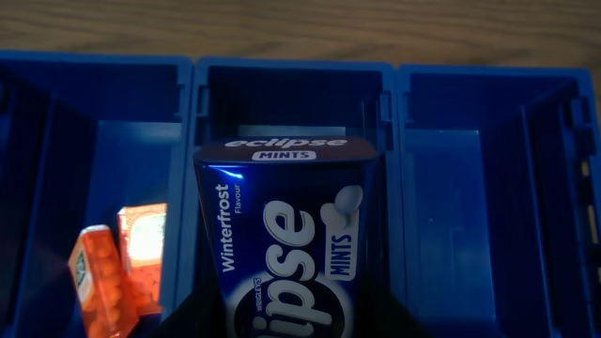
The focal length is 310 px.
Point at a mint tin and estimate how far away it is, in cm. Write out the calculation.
Pixel: (292, 245)
Endpoints: (209, 237), (360, 237)
Apparent span = 360 - 209 = 151 px
Real span: about 3.3 cm
Depth = focal length * real span / apparent span = 310 * 3.3 / 151 = 6.8 cm
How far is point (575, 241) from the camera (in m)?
0.154
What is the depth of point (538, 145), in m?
0.177
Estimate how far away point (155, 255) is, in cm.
17.4
